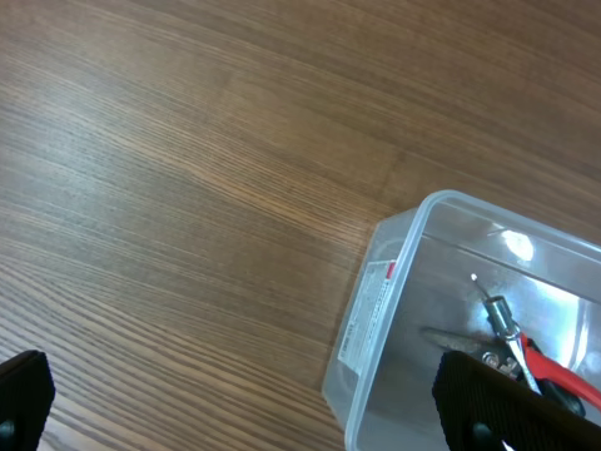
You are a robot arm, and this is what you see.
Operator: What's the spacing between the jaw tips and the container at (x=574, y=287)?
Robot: 406 mm
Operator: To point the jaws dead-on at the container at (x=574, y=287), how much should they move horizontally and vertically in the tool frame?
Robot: 299 mm right and 140 mm down
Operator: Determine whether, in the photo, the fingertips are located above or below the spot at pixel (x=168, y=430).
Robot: above
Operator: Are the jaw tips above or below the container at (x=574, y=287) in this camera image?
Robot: below
